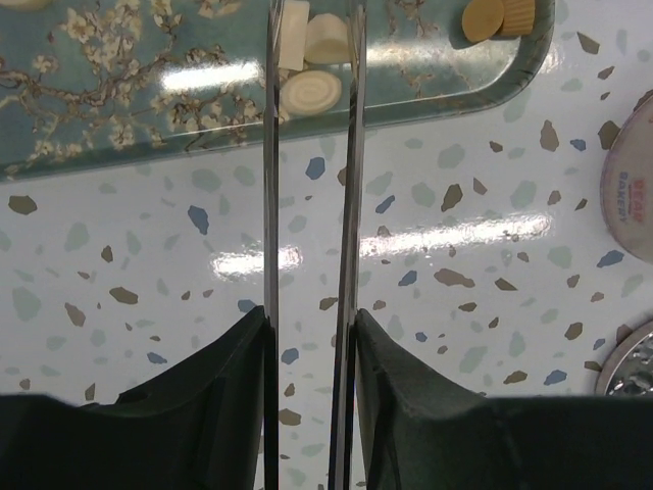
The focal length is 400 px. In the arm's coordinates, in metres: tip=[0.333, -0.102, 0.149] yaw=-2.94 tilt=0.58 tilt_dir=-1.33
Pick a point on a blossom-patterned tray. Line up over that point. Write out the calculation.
Blossom-patterned tray: at (109, 82)
Spot straight below the gripper: (323, 232)
Error right in the picture ≈ -0.133 m
Error up in the picture ≈ 0.097 m
Picture right, in the arm's axes = (cos(yaw), sin(yaw)) = (cos(-2.94), sin(-2.94)) = (-0.980, -0.200)
Picture up, in the arm's axes = (-sin(yaw), cos(yaw)) = (0.200, -0.980)
Move = error right × picture right + error up × picture up = -0.133 × (-0.980, -0.200) + 0.097 × (0.200, -0.980) = (0.150, -0.068) m
Target = tip + move = (0.333, -0.102) + (0.150, -0.068) = (0.483, -0.170) m
Length of the move = √(0.150² + (-0.068)²) = 0.165 m
Already lined up (within 0.02 m)? 0.165 ≥ 0.02, so no
